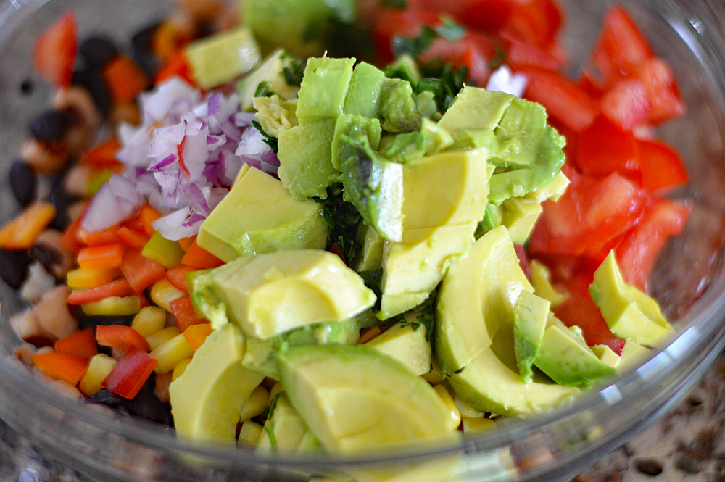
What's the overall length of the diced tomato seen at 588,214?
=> About 1.3 in.
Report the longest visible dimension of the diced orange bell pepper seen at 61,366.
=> around 0.5 in
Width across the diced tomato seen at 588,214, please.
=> It's about 0.8 in across.
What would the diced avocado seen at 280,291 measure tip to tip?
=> 1.4 in, roughly.
